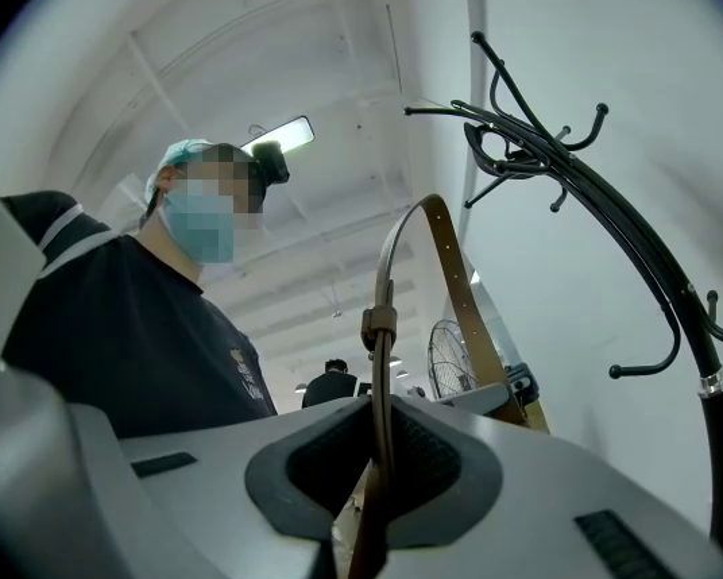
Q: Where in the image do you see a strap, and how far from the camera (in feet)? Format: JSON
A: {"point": [385, 456], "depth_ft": 0.3}
